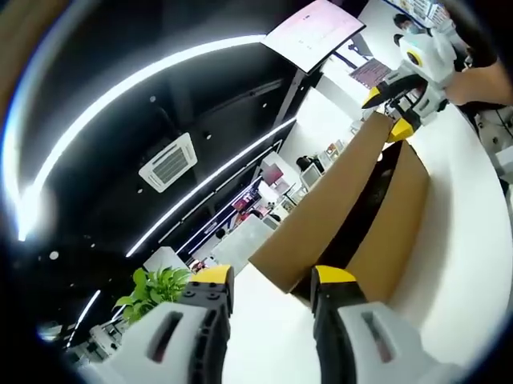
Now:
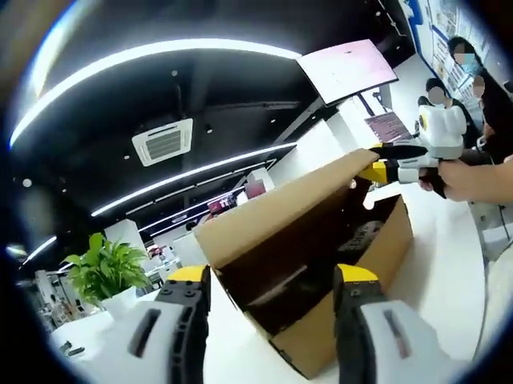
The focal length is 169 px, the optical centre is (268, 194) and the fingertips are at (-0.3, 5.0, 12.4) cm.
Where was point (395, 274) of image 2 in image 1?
[420, 217]
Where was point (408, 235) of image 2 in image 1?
[423, 175]
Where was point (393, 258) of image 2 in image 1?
[415, 202]
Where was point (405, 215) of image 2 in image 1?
[414, 156]
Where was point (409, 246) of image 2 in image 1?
[427, 186]
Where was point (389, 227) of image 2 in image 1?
[401, 173]
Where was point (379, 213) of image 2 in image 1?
[389, 162]
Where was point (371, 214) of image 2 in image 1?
[382, 164]
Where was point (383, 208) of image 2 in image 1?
[391, 156]
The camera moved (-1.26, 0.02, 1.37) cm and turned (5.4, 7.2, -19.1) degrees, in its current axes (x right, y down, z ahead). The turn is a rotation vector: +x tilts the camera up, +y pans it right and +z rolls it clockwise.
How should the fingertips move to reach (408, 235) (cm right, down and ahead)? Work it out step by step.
In image 1: (423, 175)
Lens distortion: too large to triangulate
Estimated depth ≈ 21.3 cm
Right of the camera ≈ 24.5 cm
Down from the camera ≈ 7.2 cm
From the fingertips = (right, down, depth) - fingertips = (24.5, 7.2, 21.3) - (-0.3, 5.0, 12.4) = (24.8, 2.2, 8.9) cm
Would closing now pinch that exact spot? no
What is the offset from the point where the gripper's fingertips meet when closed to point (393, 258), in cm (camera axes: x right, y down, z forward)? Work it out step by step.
In image 1: (415, 202)
Lens distortion: too large to triangulate
Estimated depth ≈ 17.7 cm
Right of the camera ≈ 17.7 cm
Down from the camera ≈ 9.1 cm
From the fingertips = (right, down, depth) - fingertips = (17.7, 9.1, 17.7) - (-0.3, 5.0, 12.4) = (18.0, 4.1, 5.3) cm
Would closing now pinch that exact spot? no
